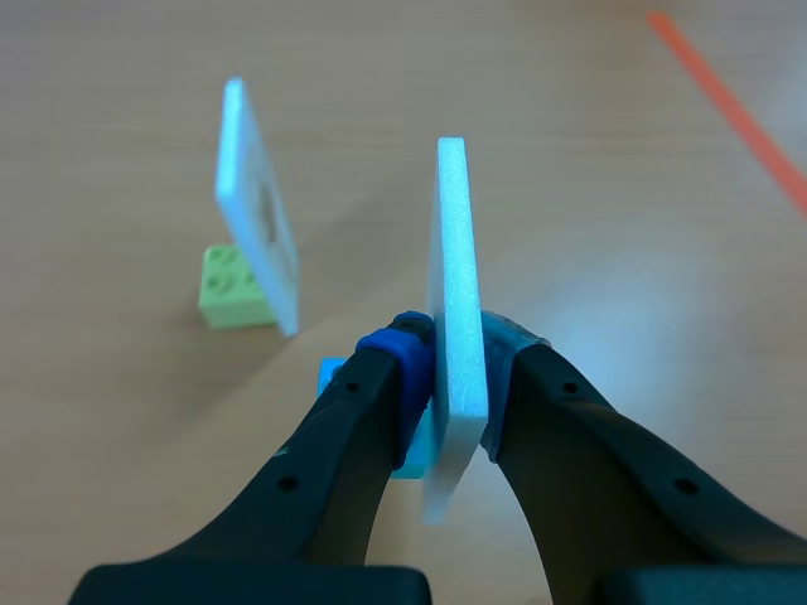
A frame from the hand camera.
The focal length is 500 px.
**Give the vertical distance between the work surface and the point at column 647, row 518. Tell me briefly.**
The point at column 647, row 518 is 5 in above the work surface.

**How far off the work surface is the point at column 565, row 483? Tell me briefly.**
Measured up from the work surface, the point at column 565, row 483 is at 4 in.

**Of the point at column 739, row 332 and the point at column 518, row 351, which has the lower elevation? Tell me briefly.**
The one that's lower is the point at column 739, row 332.

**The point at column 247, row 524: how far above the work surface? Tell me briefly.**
Measured up from the work surface, the point at column 247, row 524 is at 5 in.

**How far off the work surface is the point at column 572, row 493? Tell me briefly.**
Measured up from the work surface, the point at column 572, row 493 is at 4 in.

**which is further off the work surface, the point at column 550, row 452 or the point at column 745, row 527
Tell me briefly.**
The one that's higher is the point at column 745, row 527.

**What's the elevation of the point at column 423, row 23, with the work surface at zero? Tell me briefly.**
The point at column 423, row 23 is 0 in above the work surface.

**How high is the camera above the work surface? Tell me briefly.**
The camera is 7 in above the work surface.

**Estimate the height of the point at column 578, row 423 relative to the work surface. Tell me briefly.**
The point at column 578, row 423 is 5 in above the work surface.

